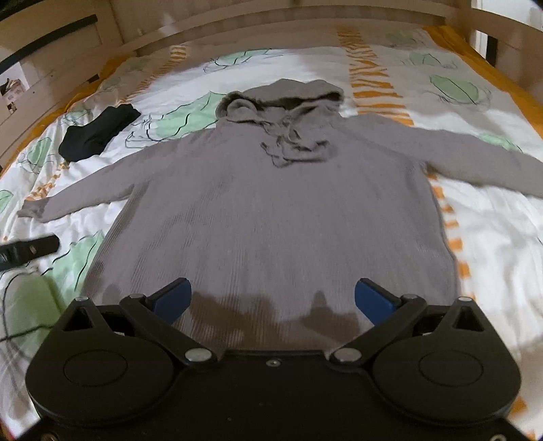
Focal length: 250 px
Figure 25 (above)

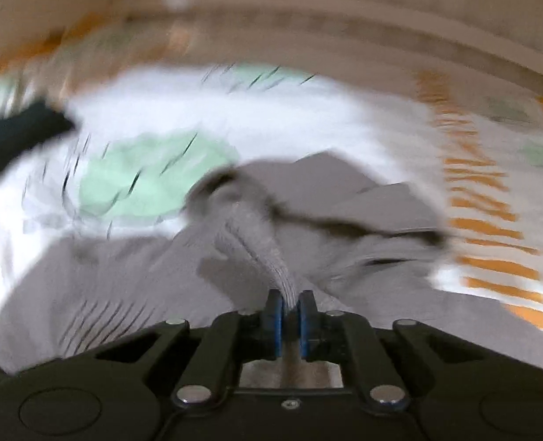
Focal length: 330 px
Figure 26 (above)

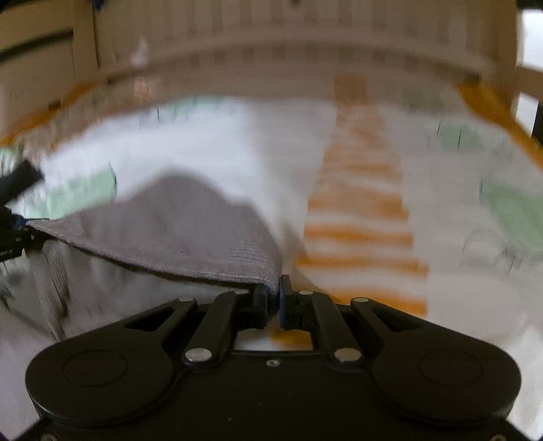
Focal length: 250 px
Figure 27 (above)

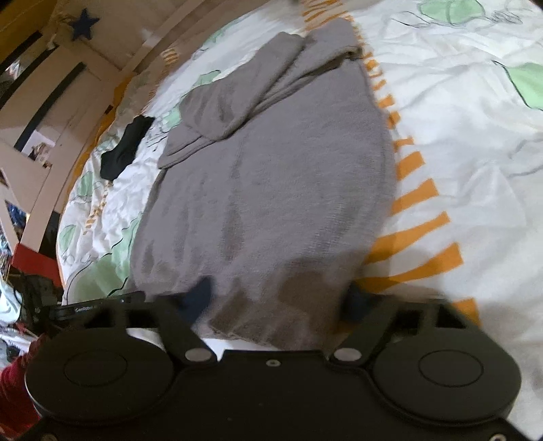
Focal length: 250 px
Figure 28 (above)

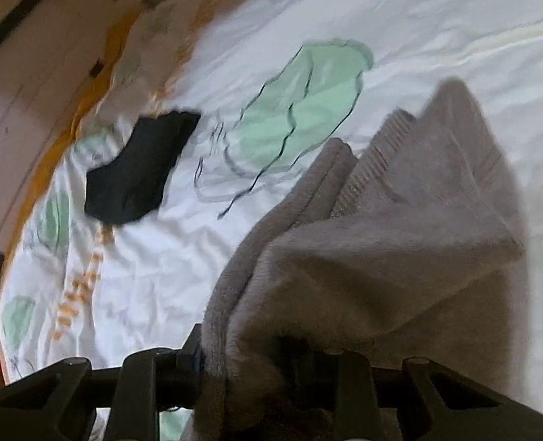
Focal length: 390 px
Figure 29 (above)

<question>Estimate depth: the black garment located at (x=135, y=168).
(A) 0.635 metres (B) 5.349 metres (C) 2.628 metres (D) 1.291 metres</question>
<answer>(A) 0.635 metres</answer>
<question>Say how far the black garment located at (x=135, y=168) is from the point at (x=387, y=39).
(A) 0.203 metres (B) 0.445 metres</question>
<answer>(B) 0.445 metres</answer>
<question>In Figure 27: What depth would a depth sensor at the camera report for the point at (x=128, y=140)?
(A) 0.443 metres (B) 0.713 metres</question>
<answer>(A) 0.443 metres</answer>
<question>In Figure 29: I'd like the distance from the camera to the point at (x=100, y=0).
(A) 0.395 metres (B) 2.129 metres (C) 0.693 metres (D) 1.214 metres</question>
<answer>(D) 1.214 metres</answer>
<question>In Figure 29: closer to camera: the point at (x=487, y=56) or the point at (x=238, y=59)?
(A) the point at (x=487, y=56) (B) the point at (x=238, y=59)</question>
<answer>(A) the point at (x=487, y=56)</answer>
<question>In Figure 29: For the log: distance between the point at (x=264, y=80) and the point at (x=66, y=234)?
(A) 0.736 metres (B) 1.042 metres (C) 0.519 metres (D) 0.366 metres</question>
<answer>(C) 0.519 metres</answer>
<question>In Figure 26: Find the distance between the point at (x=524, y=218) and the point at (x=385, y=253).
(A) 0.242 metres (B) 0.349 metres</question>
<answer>(A) 0.242 metres</answer>
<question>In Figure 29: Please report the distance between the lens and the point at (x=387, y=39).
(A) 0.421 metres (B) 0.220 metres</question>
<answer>(A) 0.421 metres</answer>
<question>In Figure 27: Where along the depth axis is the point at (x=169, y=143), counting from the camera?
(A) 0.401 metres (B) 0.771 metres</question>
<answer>(A) 0.401 metres</answer>
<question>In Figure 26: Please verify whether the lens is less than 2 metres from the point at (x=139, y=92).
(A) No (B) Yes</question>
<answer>(B) Yes</answer>
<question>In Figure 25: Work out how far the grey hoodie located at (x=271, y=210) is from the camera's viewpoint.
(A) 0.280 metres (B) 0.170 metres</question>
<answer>(A) 0.280 metres</answer>
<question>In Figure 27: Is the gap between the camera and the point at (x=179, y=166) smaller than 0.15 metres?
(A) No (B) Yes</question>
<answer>(A) No</answer>
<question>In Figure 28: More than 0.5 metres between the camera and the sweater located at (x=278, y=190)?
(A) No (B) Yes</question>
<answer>(A) No</answer>
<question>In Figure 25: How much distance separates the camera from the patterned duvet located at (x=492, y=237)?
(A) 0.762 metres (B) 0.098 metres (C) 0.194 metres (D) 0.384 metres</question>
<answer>(C) 0.194 metres</answer>
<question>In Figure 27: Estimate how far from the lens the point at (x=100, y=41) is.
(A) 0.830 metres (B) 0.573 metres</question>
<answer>(A) 0.830 metres</answer>
